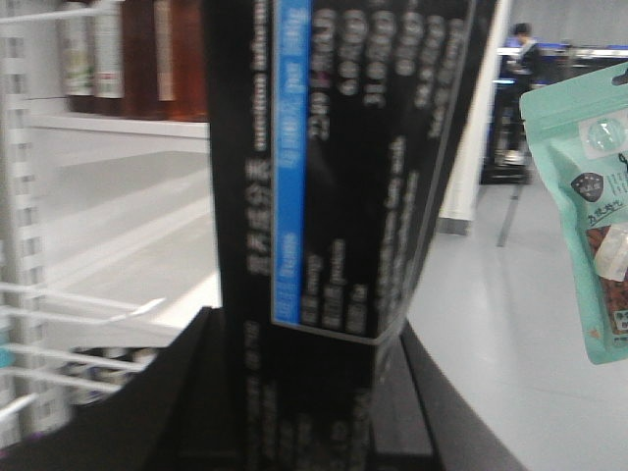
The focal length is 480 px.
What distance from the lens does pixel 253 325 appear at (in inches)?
2.67

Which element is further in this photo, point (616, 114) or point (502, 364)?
point (502, 364)

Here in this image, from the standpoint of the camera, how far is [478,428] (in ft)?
0.24

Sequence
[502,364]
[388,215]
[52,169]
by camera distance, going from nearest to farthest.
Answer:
1. [388,215]
2. [52,169]
3. [502,364]

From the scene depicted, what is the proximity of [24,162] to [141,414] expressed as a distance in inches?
28.67

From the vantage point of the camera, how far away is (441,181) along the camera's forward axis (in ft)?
0.20

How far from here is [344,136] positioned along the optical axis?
5.6cm

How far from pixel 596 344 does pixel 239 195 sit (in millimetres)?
349

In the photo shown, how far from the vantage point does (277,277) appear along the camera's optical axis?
0.06m

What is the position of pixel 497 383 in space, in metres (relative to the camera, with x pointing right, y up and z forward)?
(0.614, -0.521, 1.534)

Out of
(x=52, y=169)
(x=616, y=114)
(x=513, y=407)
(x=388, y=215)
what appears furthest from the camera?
(x=513, y=407)

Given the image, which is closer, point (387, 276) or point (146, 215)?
point (387, 276)

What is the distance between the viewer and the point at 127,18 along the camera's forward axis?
55.0 centimetres

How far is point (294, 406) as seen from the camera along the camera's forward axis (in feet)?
0.23

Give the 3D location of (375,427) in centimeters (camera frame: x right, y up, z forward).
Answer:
(1.1, -3.2, 7.4)

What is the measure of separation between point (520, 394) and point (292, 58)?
65.75 inches

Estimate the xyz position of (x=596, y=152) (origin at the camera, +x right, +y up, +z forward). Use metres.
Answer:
(0.185, 0.041, 0.308)

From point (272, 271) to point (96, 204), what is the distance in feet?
2.65

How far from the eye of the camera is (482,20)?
0.05 meters

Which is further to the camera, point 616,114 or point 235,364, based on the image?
point 616,114

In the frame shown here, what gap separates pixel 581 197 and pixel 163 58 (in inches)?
17.29

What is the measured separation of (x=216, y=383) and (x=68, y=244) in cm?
78.7

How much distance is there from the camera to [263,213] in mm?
61
